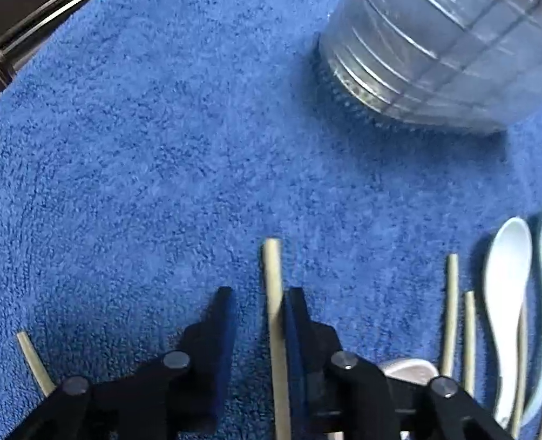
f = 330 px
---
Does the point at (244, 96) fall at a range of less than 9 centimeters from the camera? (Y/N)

N

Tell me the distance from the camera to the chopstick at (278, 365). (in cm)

12.0 centimeters

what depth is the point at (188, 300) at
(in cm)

12.2 centimeters

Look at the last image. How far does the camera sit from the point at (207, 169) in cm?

13.4 centimeters

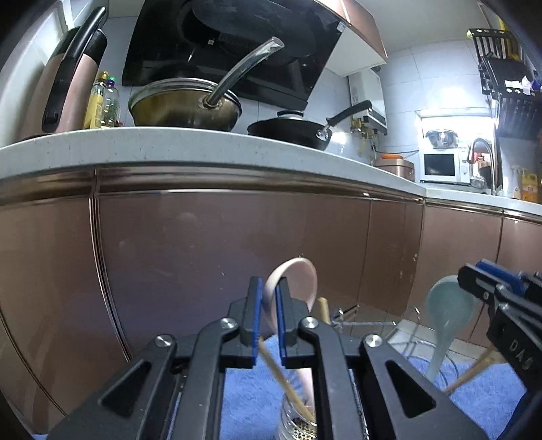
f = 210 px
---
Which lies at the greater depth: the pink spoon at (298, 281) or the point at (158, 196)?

The point at (158, 196)

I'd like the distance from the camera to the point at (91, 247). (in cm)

18.8 centimeters

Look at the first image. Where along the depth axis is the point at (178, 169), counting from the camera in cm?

13.2 centimeters

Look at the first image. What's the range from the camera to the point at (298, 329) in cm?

9.9 centimeters

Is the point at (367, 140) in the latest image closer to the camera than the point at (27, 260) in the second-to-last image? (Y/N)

N

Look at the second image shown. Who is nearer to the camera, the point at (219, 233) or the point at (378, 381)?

The point at (378, 381)

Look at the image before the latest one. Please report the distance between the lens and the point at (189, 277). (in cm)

12.4 centimeters

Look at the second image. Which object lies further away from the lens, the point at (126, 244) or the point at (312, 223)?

The point at (312, 223)

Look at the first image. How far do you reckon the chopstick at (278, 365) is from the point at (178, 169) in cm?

8.8 centimeters

